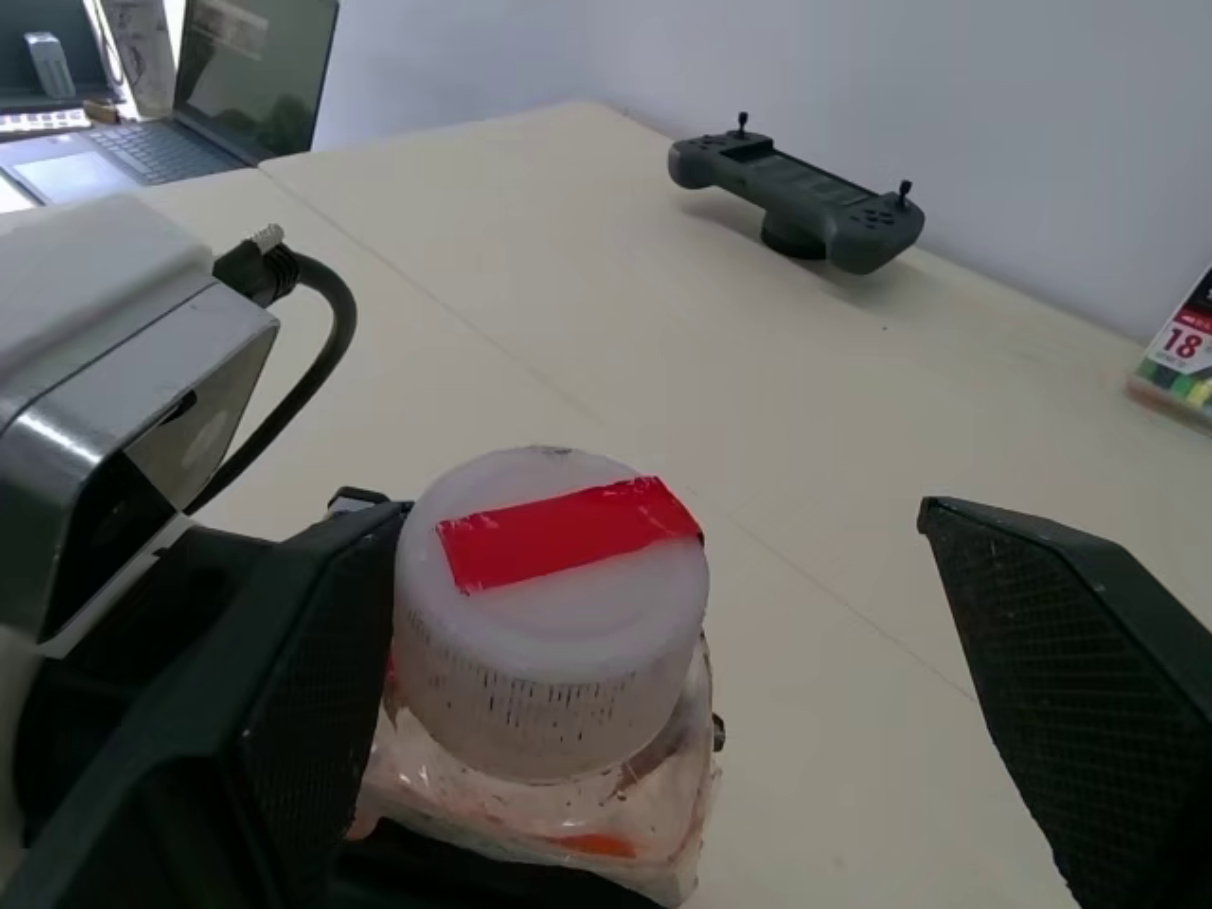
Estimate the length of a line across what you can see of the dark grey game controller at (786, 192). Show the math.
True size: about 20.6 cm
Endpoints: (673, 145), (910, 245)
Size in the image = sqrt((910 - 673)^2 + (245 - 145)^2) = 257 px
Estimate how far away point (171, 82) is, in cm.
109.2
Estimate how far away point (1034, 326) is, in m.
0.552
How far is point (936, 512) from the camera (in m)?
0.098
